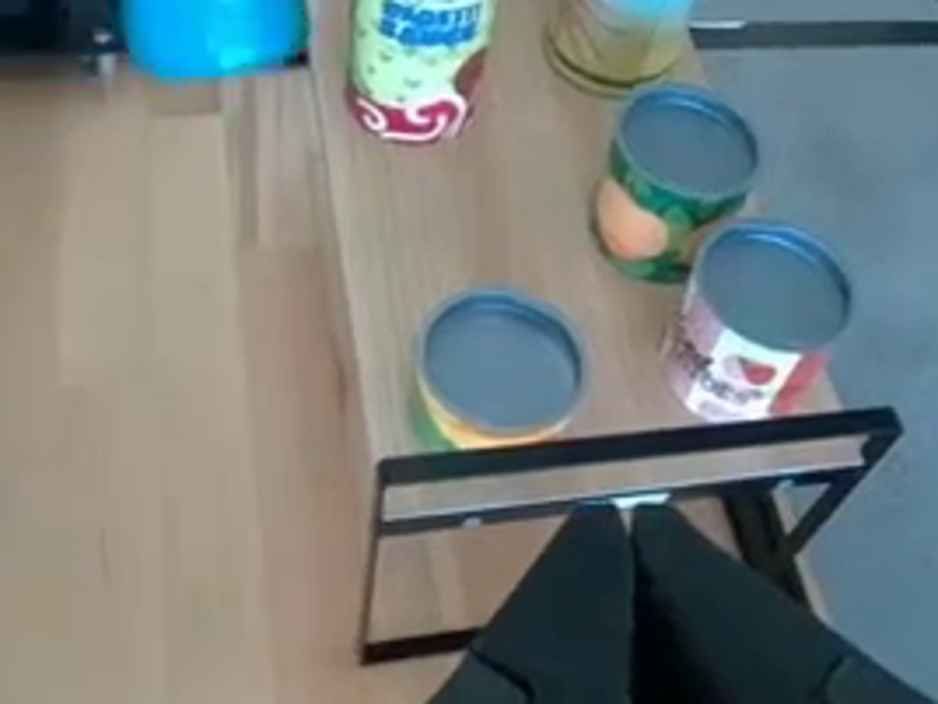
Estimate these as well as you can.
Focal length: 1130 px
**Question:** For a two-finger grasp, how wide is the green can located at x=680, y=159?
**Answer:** about 5.7 cm

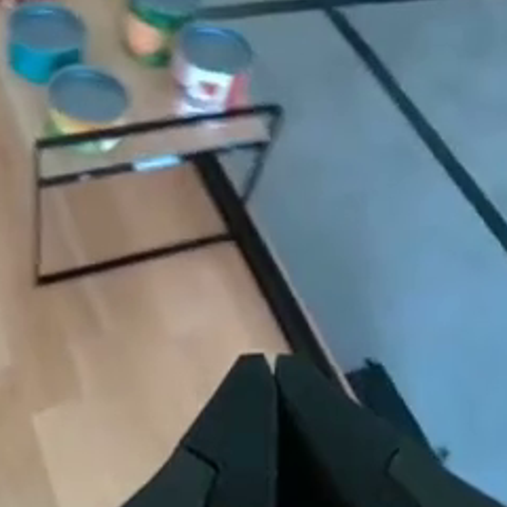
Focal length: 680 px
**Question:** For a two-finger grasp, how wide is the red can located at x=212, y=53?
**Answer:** about 5.9 cm

